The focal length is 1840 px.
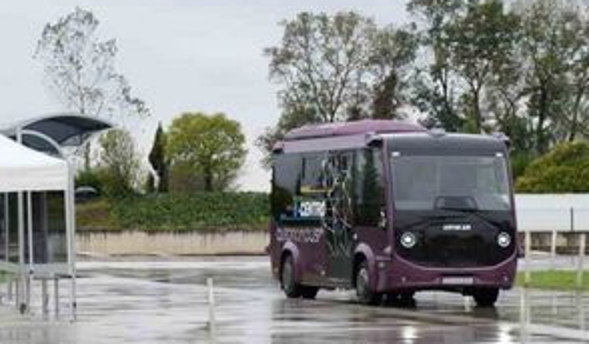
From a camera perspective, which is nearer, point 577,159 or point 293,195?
point 293,195

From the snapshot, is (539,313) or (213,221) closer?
(539,313)

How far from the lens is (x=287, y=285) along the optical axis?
34956mm

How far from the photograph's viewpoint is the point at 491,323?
2620 centimetres

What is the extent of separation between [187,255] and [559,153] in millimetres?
17143

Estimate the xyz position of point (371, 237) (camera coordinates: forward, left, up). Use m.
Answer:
(31.49, -1.32, -1.12)

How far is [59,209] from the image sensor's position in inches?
1195

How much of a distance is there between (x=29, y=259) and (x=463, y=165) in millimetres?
7567

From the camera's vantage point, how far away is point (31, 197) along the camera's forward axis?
30534mm

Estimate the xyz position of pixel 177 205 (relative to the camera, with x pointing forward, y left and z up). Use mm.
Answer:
(76304, 4878, -1375)

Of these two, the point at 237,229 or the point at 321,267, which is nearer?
the point at 321,267

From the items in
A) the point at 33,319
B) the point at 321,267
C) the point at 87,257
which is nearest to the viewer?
the point at 33,319

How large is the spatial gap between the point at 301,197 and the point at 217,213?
137 ft

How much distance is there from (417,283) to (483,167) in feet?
8.21

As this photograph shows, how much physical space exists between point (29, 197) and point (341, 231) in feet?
19.2

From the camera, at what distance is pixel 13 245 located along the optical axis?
31475 millimetres

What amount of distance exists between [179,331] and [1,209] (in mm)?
9412

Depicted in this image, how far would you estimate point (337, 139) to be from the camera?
112 feet

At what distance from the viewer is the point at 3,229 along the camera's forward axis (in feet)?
107

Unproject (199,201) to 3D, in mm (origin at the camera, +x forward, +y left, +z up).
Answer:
(76884, 3990, -1218)

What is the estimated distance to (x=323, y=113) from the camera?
261 ft

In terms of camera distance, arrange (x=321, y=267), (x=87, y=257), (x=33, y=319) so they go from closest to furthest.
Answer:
(x=33, y=319) < (x=321, y=267) < (x=87, y=257)

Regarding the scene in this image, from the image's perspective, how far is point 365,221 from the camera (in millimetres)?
31759
